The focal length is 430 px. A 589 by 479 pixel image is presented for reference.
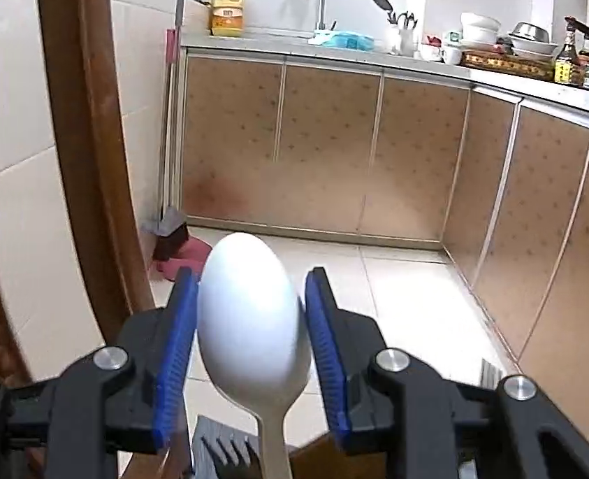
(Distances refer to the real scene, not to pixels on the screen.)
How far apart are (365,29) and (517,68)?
84.9 cm

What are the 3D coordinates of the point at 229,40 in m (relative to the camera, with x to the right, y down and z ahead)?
(-0.241, -0.757, 1.501)

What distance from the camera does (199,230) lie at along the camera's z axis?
1828mm

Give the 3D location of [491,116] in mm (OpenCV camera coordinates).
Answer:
(734, -421, 1414)

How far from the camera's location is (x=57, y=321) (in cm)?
82.5

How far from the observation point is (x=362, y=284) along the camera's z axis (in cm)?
158.8

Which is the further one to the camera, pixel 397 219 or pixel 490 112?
pixel 397 219

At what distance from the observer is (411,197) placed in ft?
5.866

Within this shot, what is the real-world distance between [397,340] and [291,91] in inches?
39.39

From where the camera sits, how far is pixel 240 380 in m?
0.111

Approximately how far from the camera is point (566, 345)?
89.5 cm

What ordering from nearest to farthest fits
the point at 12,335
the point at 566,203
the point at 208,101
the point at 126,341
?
1. the point at 126,341
2. the point at 12,335
3. the point at 566,203
4. the point at 208,101

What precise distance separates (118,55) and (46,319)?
2.160 ft

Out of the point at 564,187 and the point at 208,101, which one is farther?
the point at 208,101

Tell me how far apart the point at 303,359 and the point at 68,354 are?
968 mm

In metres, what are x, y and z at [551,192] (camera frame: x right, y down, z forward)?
(0.712, -0.099, 1.028)

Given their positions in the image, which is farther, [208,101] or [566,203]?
[208,101]

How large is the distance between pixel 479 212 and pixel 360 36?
0.857 meters

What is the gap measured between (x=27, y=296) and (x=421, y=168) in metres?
1.520

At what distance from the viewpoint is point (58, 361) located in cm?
83.6

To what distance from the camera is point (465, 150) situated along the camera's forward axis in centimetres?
164.9

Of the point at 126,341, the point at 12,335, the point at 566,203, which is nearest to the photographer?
the point at 126,341

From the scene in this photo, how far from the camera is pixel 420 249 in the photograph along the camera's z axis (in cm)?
190.3
